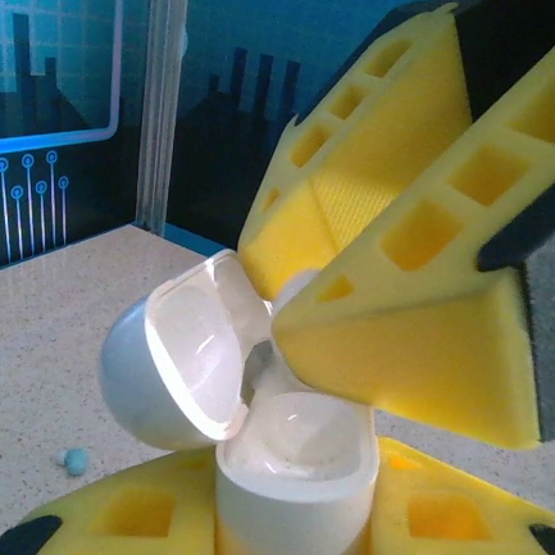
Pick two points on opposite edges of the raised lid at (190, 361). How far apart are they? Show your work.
Real span: about 2.0 cm
Edges: (150, 295), (234, 433)
Apparent span = sqrt((234 - 150)^2 + (433 - 295)^2) = 162 px
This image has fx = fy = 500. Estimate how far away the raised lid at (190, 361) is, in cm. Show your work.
Depth = focal length * real span / apparent span = 500 * 2.0 / 162 = 6.2 cm
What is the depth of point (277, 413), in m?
0.072
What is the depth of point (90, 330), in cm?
56.0
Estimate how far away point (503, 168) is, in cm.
6.4
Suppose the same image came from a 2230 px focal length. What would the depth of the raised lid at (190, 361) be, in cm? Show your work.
Depth = focal length * real span / apparent span = 2230 * 2.0 / 162 = 27.5 cm
